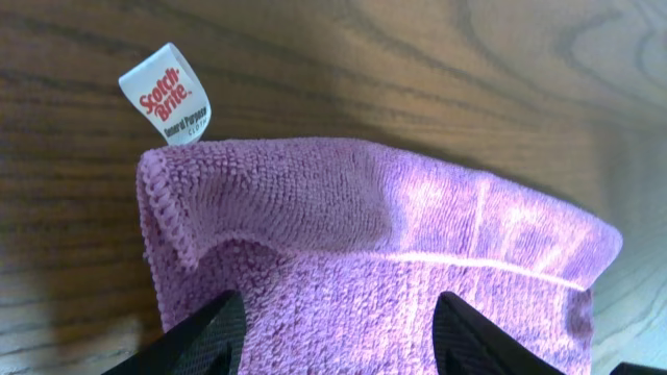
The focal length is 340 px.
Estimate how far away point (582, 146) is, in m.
0.25
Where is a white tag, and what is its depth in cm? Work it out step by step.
Position in the image: (161, 86)
Edges: (146, 117), (198, 80)
Apparent span = sqrt((198 - 146)^2 + (117 - 80)^2) = 64 px
True span ≈ 1.9 cm
Depth = focal length * true span / apparent span = 340 * 1.9 / 64 = 10.1 cm
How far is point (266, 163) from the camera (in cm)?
9.0
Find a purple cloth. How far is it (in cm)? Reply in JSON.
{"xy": [344, 227], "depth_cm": 10.9}
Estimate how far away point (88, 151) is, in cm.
9.0
